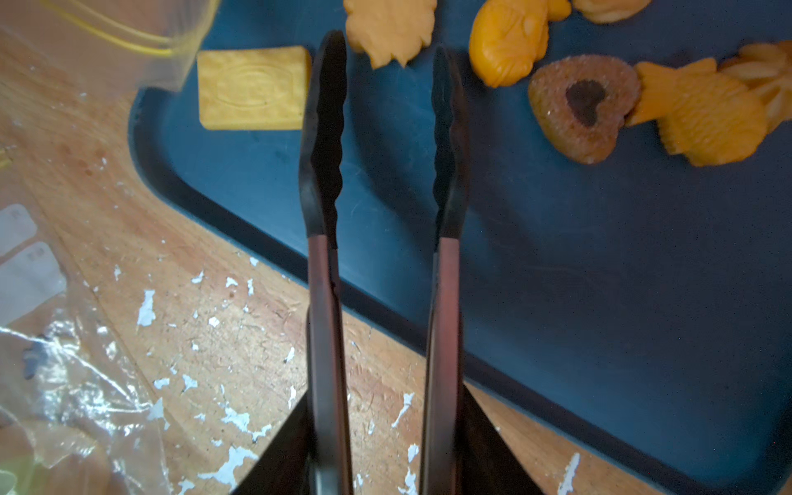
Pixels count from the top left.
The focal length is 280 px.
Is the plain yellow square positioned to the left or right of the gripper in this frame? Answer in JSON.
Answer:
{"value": "left"}
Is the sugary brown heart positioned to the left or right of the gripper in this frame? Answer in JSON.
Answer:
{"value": "right"}
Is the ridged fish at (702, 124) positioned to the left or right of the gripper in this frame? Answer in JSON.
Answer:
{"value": "right"}
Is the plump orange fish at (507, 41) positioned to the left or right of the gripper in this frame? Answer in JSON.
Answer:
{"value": "right"}
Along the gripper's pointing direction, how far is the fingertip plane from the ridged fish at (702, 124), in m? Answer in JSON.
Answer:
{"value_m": 0.080}
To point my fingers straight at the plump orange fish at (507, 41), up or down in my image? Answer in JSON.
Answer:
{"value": "up"}
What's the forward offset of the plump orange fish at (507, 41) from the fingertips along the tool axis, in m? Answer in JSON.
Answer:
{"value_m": 0.092}
